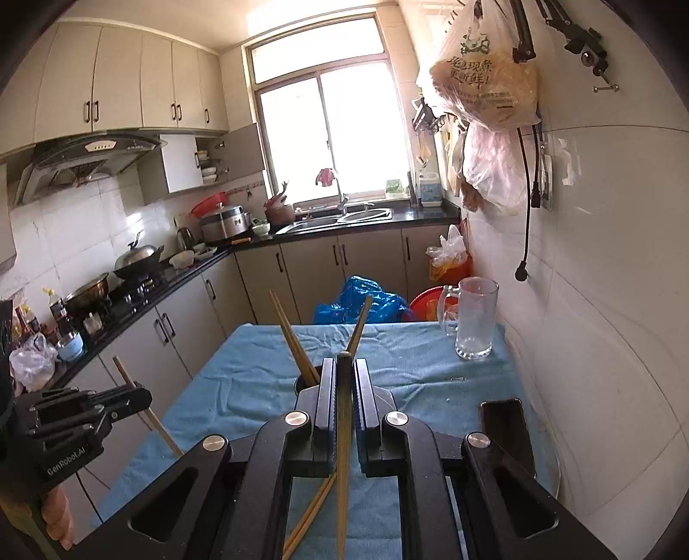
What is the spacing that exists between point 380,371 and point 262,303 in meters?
1.466

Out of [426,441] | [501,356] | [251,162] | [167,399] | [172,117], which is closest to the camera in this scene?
[426,441]

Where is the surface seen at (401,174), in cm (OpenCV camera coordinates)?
(46.5, -92.6, 180.0)

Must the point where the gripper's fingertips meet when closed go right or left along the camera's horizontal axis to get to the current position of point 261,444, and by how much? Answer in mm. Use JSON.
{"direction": "left", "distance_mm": 24}

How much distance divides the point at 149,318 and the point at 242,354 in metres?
0.721

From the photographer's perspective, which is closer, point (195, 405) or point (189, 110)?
point (195, 405)

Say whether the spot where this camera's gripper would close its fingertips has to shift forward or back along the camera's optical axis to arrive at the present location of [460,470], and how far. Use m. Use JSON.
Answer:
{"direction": "back", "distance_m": 0.068}

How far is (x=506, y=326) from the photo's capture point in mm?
764

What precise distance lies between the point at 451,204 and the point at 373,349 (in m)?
1.260

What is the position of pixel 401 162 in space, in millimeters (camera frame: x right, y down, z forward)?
(467, -1025, 1775)

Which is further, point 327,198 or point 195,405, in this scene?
point 327,198

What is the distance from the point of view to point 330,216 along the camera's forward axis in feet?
6.100

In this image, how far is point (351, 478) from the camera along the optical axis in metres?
0.312

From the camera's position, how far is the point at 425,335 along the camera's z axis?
22.95 inches

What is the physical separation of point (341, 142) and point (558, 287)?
1.870 metres

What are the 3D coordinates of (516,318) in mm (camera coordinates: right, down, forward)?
(538, 63, 676)

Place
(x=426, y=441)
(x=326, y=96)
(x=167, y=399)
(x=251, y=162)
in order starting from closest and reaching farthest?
(x=426, y=441) < (x=167, y=399) < (x=326, y=96) < (x=251, y=162)

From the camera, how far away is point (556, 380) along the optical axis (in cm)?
41.8

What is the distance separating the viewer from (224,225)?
157.1 cm

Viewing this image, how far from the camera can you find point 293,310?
5.902 ft

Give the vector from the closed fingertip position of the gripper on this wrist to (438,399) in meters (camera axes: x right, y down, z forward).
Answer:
(0.170, 0.140, 0.284)

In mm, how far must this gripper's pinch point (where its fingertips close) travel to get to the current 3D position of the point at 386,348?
460

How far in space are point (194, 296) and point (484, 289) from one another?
1.366 metres

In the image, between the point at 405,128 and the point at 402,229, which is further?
the point at 405,128

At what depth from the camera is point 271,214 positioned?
1845 mm

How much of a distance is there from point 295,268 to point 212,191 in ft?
4.096

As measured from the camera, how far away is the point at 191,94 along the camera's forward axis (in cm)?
125.1
